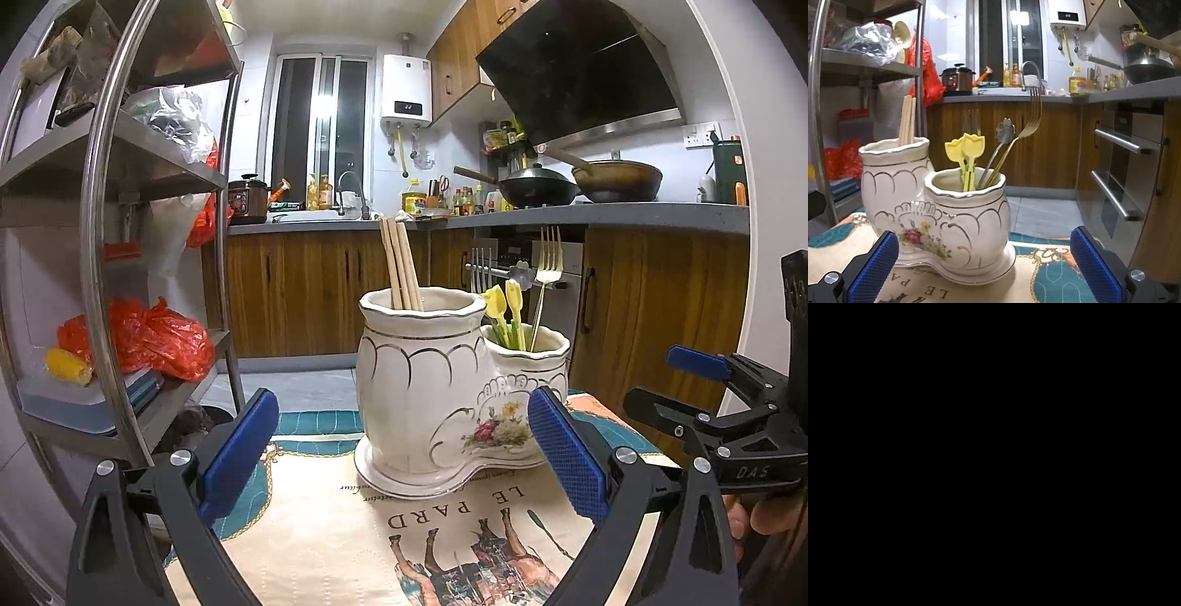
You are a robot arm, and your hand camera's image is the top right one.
Assess if point (x=1083, y=1) is at a larger distance from the camera than point (x=1114, y=225). Return JSON. Answer: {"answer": true}
how far apart point (x=932, y=70) and point (x=1041, y=265)
(Unit: cm) Return JSON. Answer: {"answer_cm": 149.4}
How far is point (x=1128, y=112) from where the picture was taken? (Unit: cm) Return JSON. Answer: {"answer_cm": 65.5}
What is the Euclidean distance between point (x=1128, y=112) and point (x=972, y=18)? (Unit: cm) Return JSON. Answer: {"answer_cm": 204.0}
How long would a straight line from point (x=1095, y=217) to point (x=1083, y=1) be? (Unit: cm) Return JSON. Answer: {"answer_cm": 193.0}
Can you see whether point (x=1095, y=217) or point (x=1041, y=265) is farther from the camera? Return JSON. Answer: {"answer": "point (x=1095, y=217)"}
